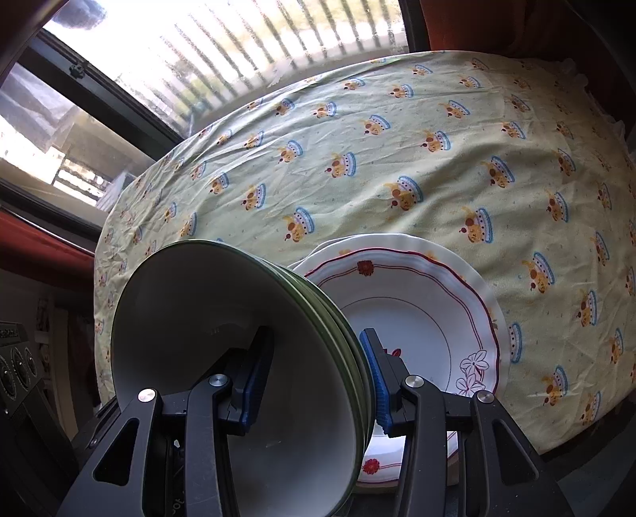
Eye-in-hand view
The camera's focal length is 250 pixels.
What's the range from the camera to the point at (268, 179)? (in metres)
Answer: 0.296
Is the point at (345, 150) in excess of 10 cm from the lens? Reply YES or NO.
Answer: YES.
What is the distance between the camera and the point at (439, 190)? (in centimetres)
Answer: 21.5
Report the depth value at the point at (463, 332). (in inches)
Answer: 5.7
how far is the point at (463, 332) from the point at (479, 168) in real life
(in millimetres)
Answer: 179
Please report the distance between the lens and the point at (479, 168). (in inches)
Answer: 7.9
